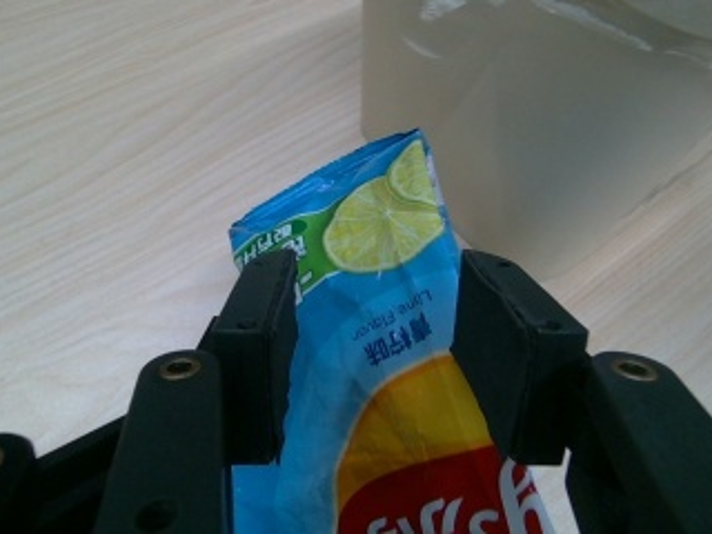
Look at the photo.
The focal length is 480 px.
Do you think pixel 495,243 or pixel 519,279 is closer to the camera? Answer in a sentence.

The closer one is pixel 519,279.

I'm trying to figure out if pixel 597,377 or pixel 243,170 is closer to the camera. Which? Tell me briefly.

Going with pixel 597,377.

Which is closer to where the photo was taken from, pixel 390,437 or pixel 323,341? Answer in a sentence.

Pixel 390,437 is closest.

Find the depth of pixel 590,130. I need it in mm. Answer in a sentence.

It's about 153mm away.

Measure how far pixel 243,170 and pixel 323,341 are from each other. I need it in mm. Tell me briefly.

Estimated: 149mm.

